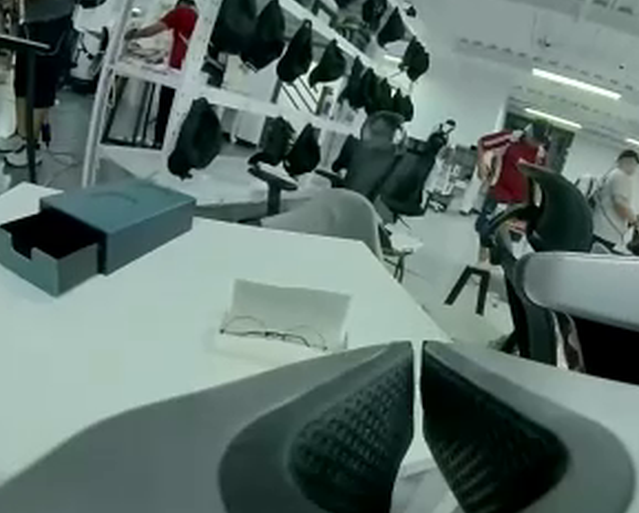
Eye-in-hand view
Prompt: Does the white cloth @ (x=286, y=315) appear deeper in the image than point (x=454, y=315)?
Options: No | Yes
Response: No

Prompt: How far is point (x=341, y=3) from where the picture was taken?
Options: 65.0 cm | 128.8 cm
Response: 128.8 cm

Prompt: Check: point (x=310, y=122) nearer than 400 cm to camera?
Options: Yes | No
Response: Yes

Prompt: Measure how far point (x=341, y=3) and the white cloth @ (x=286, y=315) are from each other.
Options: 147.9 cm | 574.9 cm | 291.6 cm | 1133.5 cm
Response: 147.9 cm

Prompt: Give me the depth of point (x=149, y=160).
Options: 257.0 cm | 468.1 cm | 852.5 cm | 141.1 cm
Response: 141.1 cm

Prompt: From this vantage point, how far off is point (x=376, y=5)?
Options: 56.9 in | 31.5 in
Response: 56.9 in

